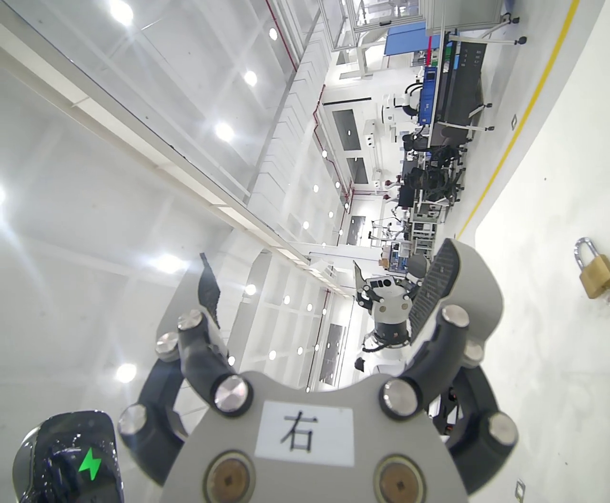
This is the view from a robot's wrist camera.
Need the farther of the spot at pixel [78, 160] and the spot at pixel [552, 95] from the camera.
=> the spot at pixel [78, 160]
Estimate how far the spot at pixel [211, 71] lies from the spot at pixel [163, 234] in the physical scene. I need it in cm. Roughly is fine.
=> 308cm
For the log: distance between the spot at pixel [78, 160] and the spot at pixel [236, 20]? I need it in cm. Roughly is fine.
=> 386cm
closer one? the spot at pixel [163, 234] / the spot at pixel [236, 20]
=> the spot at pixel [163, 234]
